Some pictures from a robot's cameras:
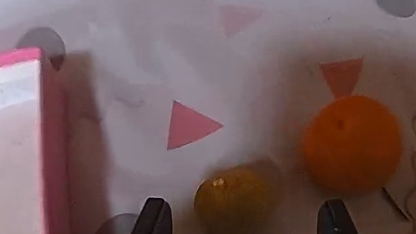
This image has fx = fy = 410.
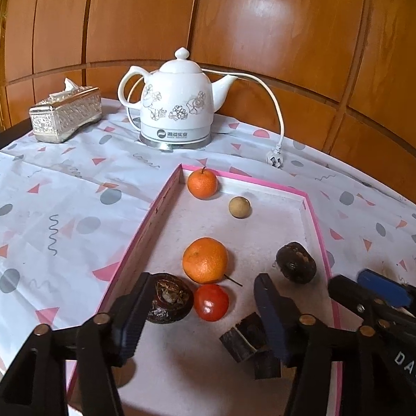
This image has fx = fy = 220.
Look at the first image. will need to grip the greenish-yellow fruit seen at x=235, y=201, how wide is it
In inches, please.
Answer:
About 1.2 in.
